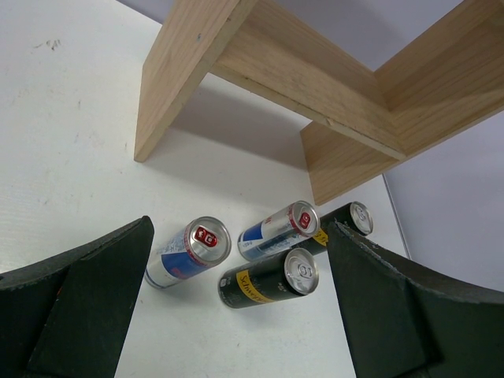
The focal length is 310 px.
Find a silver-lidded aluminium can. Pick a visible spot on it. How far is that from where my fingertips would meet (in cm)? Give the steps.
Where the fingertips would meet: pixel (238, 227), depth ~ 14.9 cm
Silver-lidded aluminium can: pixel (200, 246), depth ~ 31.2 cm
Forward = object depth - fingertip depth = 31.2 - 14.9 = 16.3 cm
Right of the fingertips ~ -4.5 cm
Down from the fingertips ~ 3.8 cm
Straight-line distance = sqrt(forward**2 + right**2 + down**2) = sqrt(16.3**2 + (-4.5)**2 + 3.8**2) = 17.3 cm
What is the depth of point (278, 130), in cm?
70.2
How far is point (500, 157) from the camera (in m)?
0.758
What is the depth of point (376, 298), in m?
0.092
